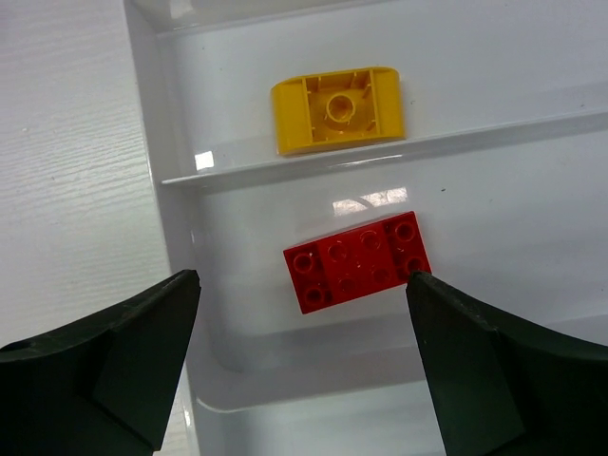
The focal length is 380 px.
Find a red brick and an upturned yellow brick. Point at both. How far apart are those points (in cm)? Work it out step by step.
Red brick: pixel (358, 260), depth ≈ 17.2 cm
Upturned yellow brick: pixel (337, 108), depth ≈ 17.0 cm
Gap across the image ≈ 7.0 cm
Depth gap = 17.2 − 17.0 = 0.2 cm
Distance = √(gap across the image² + depth gap²) = √(7.0² + 0.2²) = 7.0 cm
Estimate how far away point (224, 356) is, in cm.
19.5
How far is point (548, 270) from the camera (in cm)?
19.2
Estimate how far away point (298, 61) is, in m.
0.187
